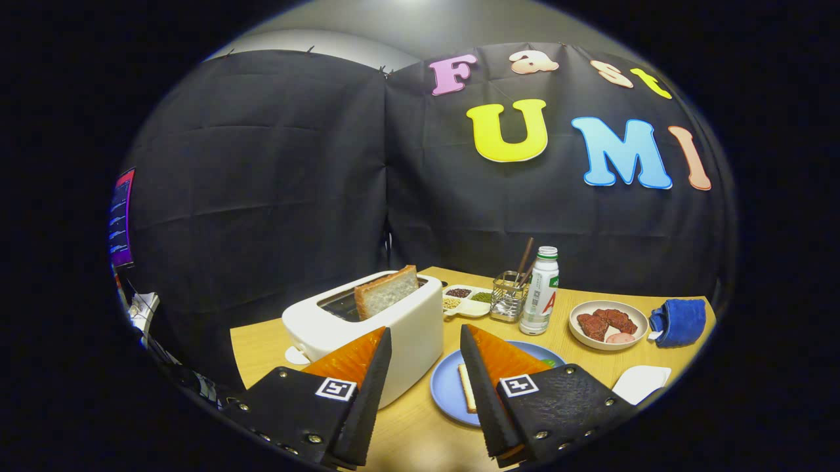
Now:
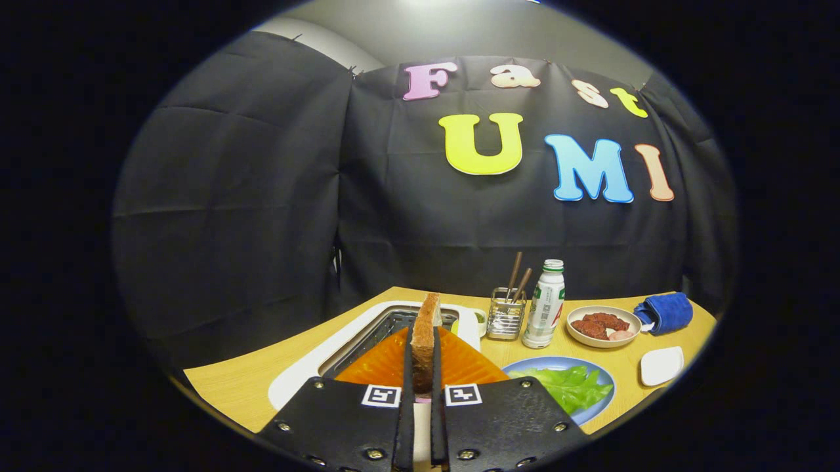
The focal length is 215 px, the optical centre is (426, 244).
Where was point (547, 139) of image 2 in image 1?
[574, 122]
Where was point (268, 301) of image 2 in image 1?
[321, 277]
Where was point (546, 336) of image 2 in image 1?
[537, 323]
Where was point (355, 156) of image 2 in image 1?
[398, 150]
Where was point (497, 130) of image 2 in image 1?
[521, 117]
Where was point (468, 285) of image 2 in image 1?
[499, 269]
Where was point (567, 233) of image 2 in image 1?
[598, 220]
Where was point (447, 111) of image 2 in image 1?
[473, 102]
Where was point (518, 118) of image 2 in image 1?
[541, 103]
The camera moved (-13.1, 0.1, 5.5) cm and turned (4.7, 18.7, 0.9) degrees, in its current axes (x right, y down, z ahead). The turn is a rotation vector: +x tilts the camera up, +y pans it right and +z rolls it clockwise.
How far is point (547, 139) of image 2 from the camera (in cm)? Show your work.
In image 1: (574, 122)
Lens distortion: too large to triangulate
Depth ≈ 58.5 cm
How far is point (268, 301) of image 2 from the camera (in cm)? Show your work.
In image 1: (321, 277)
Lens distortion: too large to triangulate
Depth ≈ 58.0 cm
